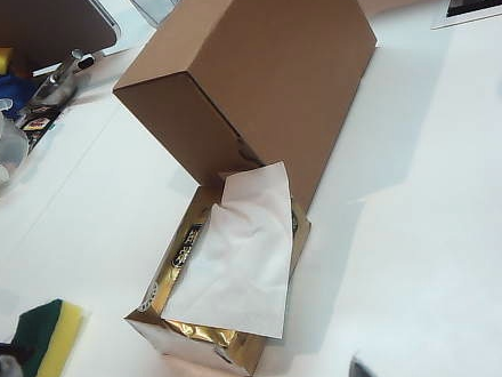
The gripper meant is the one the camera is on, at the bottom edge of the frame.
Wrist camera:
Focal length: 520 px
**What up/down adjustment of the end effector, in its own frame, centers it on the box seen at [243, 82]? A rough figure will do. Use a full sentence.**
For the arm to point straight at the box seen at [243, 82], its up/down shift in the gripper frame is 0.07 metres down.

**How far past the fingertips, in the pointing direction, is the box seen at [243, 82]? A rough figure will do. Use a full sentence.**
Moving straight along its axis, the tool tip reaches the level of the box seen at [243, 82] after 0.30 metres.

